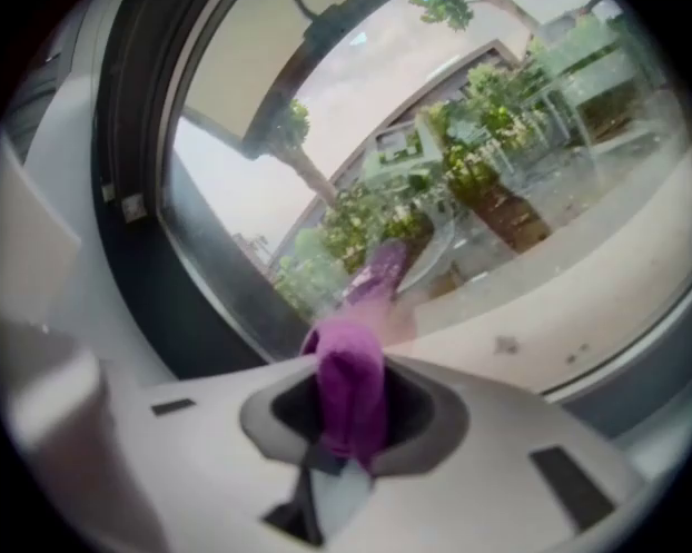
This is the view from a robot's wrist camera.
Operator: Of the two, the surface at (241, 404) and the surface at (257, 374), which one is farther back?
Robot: the surface at (257, 374)
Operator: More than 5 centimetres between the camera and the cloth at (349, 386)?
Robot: yes
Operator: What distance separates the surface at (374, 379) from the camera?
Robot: 7.9 centimetres
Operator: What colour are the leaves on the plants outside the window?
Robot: Green
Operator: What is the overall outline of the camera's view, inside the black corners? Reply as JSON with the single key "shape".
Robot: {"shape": "round"}
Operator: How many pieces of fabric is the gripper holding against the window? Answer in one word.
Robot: One
